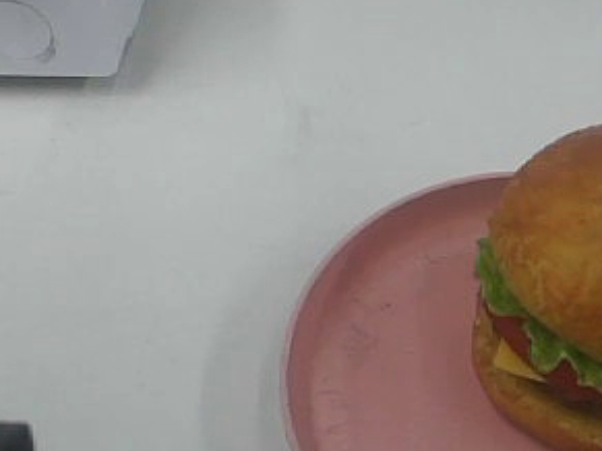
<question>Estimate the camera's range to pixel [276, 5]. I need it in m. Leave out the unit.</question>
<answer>0.584</answer>
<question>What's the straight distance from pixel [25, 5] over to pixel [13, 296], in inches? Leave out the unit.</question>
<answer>5.7</answer>
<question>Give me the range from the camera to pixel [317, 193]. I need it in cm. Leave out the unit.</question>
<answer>48.3</answer>
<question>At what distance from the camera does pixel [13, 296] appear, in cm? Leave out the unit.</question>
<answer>45.1</answer>
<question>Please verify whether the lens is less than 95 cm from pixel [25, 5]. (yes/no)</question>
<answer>Yes.</answer>
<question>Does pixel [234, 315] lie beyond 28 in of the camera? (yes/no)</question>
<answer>No.</answer>
